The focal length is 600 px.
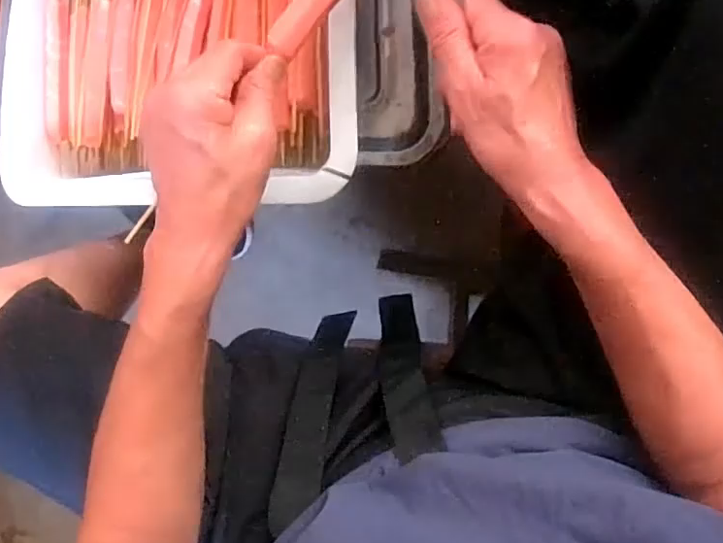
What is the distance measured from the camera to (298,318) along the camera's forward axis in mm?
762

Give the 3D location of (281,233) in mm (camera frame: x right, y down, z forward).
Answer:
(-106, -50, 782)

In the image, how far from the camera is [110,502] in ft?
1.03

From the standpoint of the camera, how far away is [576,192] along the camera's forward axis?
0.945 feet

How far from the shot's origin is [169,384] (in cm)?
31.4

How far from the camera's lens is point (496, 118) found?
0.949 ft

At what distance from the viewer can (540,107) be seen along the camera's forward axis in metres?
0.28

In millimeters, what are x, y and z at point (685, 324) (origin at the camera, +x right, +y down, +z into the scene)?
(178, 33, 295)

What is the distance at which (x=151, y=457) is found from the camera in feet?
1.04

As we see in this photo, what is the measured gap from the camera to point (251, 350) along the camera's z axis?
1.571 feet

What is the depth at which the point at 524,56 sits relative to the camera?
27.8 cm

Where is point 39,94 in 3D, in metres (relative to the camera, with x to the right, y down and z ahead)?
(-0.258, -0.134, 0.410)
